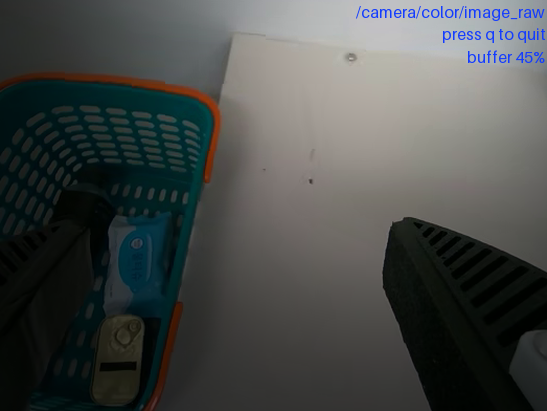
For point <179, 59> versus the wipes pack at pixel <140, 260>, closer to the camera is the wipes pack at pixel <140, 260>.
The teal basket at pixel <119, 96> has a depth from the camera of 19.7 in.
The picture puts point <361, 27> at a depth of 21.7 in.
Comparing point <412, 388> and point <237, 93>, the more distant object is point <237, 93>.
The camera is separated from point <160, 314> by 20.6 in.
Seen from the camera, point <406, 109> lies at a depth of 21.3 in.
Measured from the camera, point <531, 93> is 22.2 in away.
